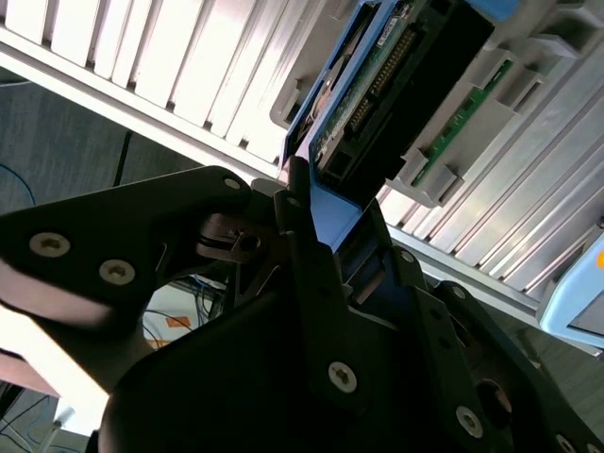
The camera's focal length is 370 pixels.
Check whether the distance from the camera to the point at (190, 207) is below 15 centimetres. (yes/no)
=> Yes
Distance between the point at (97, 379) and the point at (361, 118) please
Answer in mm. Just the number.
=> 103
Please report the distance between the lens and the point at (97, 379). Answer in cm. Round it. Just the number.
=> 6
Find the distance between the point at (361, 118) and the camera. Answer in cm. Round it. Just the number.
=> 12
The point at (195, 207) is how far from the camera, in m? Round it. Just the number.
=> 0.09
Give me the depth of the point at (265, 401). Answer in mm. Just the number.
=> 62
